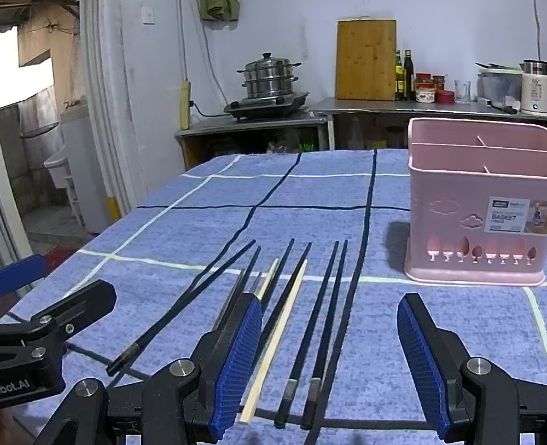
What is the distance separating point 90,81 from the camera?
1240 millimetres

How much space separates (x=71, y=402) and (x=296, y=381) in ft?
0.588

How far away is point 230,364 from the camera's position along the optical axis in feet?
0.272

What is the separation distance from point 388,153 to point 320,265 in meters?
0.398

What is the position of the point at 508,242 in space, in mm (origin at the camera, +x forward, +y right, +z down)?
(244, 204, 18)

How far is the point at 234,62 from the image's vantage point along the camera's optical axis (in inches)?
70.64

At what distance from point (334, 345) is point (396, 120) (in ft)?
5.061

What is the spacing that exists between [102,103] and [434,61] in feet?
5.228

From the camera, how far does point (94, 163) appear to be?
1.740m

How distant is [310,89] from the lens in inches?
67.94

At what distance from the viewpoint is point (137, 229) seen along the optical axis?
49.3 cm

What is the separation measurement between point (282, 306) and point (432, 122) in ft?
0.782

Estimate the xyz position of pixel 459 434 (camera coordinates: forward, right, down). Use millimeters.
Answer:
(56, 39, 48)

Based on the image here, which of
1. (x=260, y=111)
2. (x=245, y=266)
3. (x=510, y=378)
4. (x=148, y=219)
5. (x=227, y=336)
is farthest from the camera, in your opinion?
(x=260, y=111)

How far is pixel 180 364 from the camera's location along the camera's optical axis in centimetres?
8.0

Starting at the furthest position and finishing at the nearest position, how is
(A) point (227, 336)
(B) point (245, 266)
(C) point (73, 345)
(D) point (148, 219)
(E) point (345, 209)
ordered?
(D) point (148, 219) > (E) point (345, 209) > (B) point (245, 266) > (C) point (73, 345) > (A) point (227, 336)

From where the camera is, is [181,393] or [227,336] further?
[227,336]

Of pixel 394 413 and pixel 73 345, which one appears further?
pixel 73 345

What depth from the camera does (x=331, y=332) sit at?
0.255 meters

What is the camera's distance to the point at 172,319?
0.299 meters

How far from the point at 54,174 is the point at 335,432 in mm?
2801

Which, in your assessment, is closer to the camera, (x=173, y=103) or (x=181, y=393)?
(x=181, y=393)

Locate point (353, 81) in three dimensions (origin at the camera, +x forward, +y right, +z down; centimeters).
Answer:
(158.9, 39.3, -72.4)
